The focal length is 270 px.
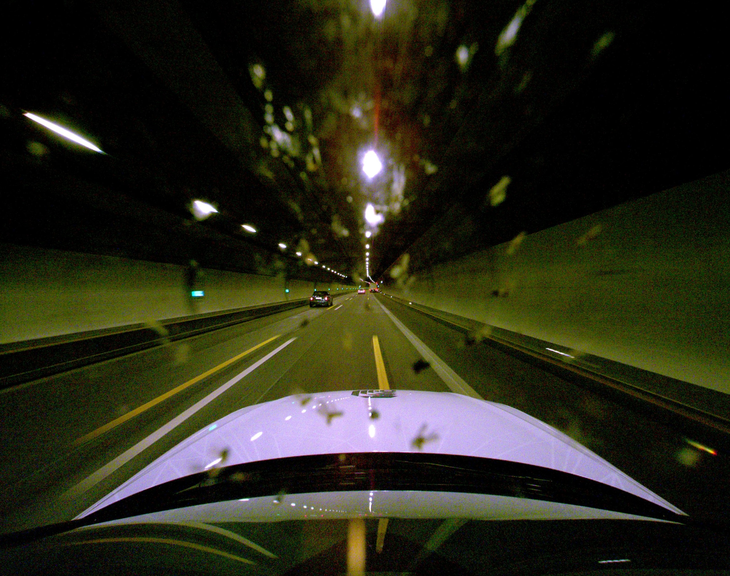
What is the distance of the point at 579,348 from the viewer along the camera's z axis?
5.99 m

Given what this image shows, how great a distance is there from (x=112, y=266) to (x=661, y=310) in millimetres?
17256

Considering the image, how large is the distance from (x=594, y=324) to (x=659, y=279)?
149 centimetres

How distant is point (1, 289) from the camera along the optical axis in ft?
26.6

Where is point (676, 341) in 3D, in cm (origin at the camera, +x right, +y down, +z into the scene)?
(479, 86, 427)

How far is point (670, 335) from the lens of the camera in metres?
4.37

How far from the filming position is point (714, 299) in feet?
12.8

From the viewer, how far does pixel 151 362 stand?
574cm

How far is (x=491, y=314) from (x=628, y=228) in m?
5.73

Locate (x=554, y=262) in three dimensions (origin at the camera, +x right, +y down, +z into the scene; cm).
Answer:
(487, -63, 721)

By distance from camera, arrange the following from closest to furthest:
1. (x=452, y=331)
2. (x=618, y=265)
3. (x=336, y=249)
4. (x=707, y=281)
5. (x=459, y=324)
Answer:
(x=707, y=281) < (x=618, y=265) < (x=452, y=331) < (x=459, y=324) < (x=336, y=249)

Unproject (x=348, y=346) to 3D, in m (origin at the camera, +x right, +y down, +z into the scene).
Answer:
(-0.56, 1.55, 7.09)

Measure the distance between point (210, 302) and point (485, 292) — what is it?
57.5 ft

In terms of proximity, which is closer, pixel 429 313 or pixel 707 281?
pixel 707 281

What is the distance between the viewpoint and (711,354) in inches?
150

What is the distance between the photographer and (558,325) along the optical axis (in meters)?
6.78

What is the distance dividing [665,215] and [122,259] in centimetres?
1732

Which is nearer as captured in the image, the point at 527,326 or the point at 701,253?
the point at 701,253

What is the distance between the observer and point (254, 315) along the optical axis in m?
14.5

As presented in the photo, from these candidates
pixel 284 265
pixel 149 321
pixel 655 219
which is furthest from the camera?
pixel 284 265

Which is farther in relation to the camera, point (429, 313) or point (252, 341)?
point (429, 313)

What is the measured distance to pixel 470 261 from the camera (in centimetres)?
1271

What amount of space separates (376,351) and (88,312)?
11.8m
